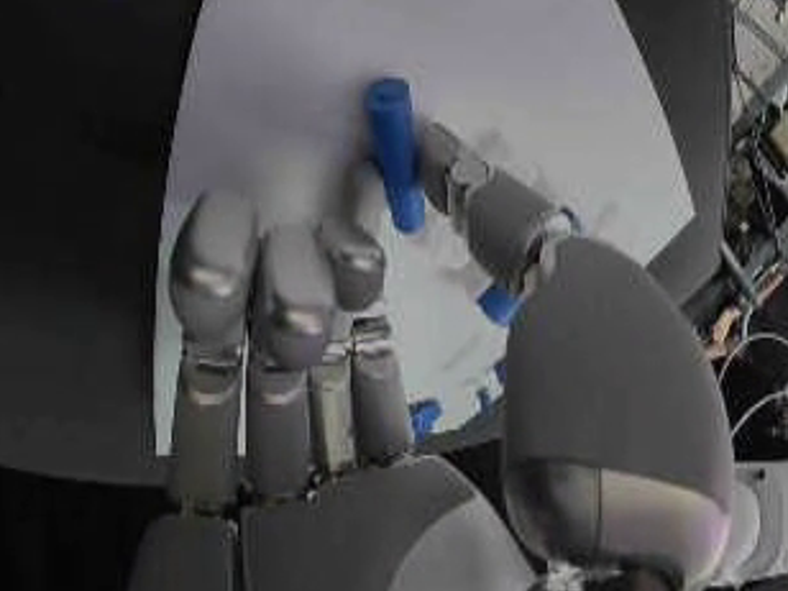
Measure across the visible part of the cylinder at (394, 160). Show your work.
True size ~ 5.3 cm
Edges: (384, 77), (404, 234)
Apparent size = sqrt((404 - 384)**2 + (234 - 77)**2) = 158 px
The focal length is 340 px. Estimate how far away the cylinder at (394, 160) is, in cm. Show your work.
Depth = focal length * true size / apparent size = 340 * 5.3 / 158 = 11.4 cm
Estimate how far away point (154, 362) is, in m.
0.16
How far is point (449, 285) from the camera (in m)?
0.20
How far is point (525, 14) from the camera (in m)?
0.10
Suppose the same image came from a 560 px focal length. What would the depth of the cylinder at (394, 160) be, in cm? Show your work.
Depth = focal length * true size / apparent size = 560 * 5.3 / 158 = 18.8 cm
